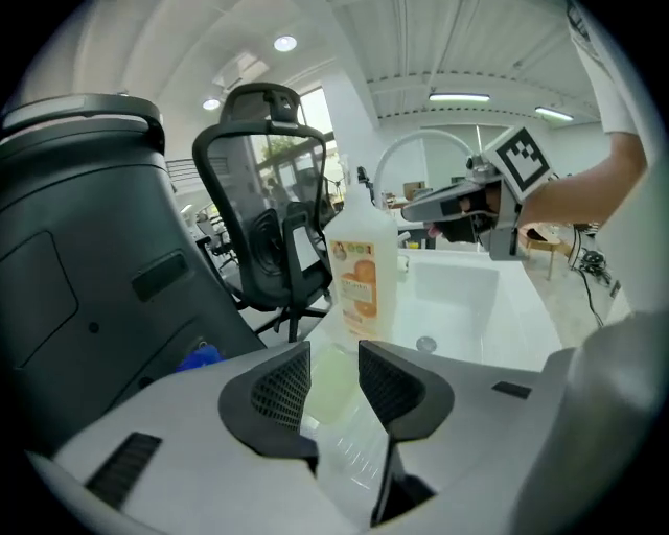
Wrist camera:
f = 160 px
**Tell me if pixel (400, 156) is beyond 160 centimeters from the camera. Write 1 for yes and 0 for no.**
1

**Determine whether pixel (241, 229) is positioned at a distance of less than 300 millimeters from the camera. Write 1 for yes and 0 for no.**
0

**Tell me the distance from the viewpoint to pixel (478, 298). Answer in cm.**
Estimated at 39.6 centimeters.

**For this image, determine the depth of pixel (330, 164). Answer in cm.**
About 447.7 centimeters.

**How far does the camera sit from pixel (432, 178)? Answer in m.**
I'd estimate 3.689 meters.

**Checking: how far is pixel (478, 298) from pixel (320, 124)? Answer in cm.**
Just about 578.1 centimeters.

